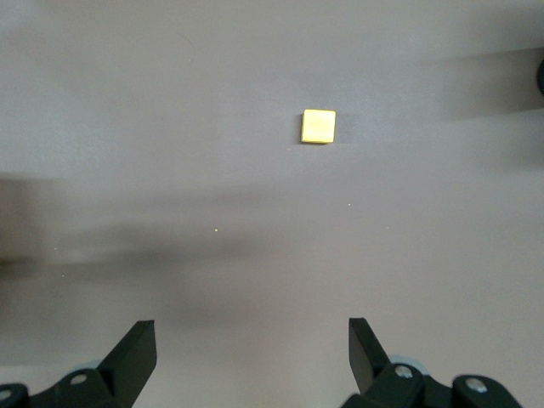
A grasp on the block at (318,127) requires a jaw opening of about 0.05 meters.
The distance between the lens and the block at (318,127) is 0.53 meters.
